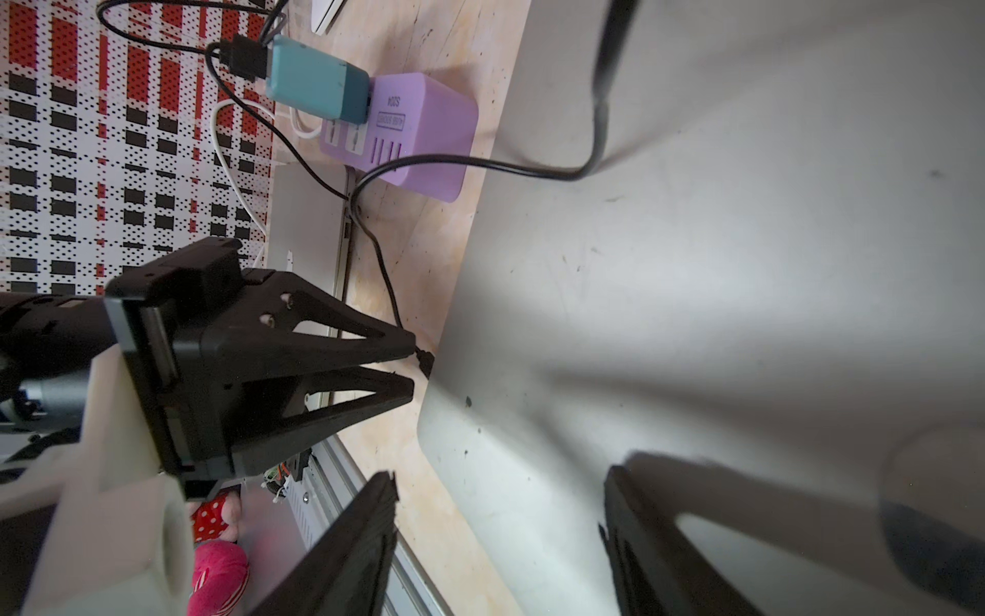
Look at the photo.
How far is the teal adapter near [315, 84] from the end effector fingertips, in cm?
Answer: 20.0 cm
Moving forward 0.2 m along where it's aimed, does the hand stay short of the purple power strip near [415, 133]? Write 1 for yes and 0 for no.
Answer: 0
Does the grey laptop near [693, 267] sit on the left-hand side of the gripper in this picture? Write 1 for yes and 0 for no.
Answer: 0
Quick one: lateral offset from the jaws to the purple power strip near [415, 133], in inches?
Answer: 1.5 in to the left
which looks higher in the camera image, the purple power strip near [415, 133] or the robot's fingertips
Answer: the purple power strip near [415, 133]
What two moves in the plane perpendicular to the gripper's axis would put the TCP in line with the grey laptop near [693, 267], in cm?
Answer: 4.6 cm to the right, then 5.8 cm up
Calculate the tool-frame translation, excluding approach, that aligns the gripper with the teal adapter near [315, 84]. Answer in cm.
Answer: 9.5 cm to the left, then 10.2 cm up
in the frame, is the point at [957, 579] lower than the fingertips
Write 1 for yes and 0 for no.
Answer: 1
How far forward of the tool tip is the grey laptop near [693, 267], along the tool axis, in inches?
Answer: 0.6 in
